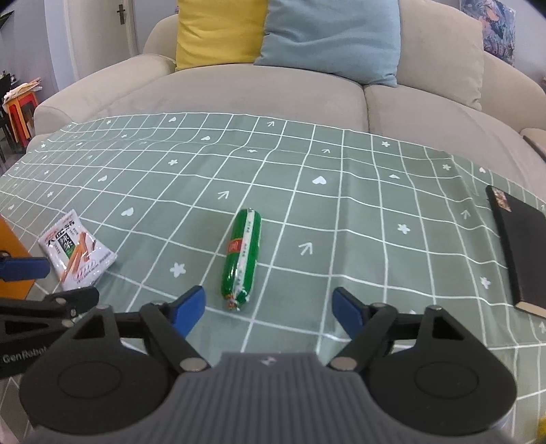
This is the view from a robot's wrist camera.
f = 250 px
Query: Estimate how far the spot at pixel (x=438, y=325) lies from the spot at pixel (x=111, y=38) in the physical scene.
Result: Close to 294.9 cm.
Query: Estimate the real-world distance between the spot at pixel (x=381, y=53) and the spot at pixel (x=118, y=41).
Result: Roughly 262.1 cm in a straight line.
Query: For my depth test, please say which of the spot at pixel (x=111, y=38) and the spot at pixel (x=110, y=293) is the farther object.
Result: The more distant is the spot at pixel (x=111, y=38).
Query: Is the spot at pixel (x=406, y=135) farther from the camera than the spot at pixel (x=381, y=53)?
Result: no
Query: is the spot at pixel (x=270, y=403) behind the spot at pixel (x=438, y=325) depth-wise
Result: no
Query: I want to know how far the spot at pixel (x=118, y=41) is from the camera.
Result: 171.8 cm or so.
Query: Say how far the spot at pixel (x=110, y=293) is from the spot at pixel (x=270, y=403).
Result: About 18.7 cm.
